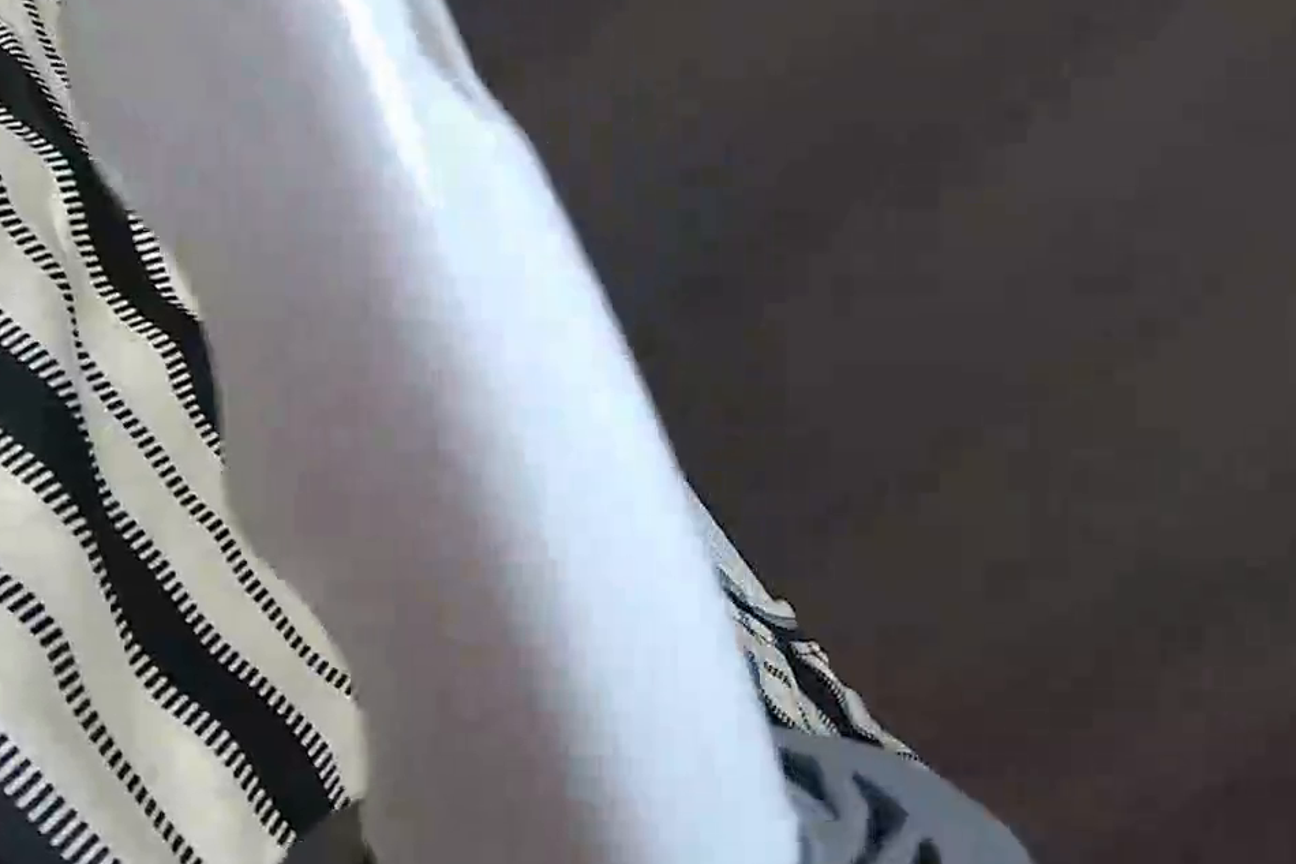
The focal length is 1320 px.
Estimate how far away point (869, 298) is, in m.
1.082
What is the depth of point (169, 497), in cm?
22.1
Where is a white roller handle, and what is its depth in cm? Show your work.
Position in the image: (450, 460)
Endpoints: (260, 550), (646, 394)
Size in pixels = sqrt((646 - 260)^2 + (550 - 394)^2) = 416 px
Actual size ≈ 2.9 cm
Distance = focal length * actual size / size in pixels = 1320 * 2.9 / 416 = 9.2 cm
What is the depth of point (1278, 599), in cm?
107.6
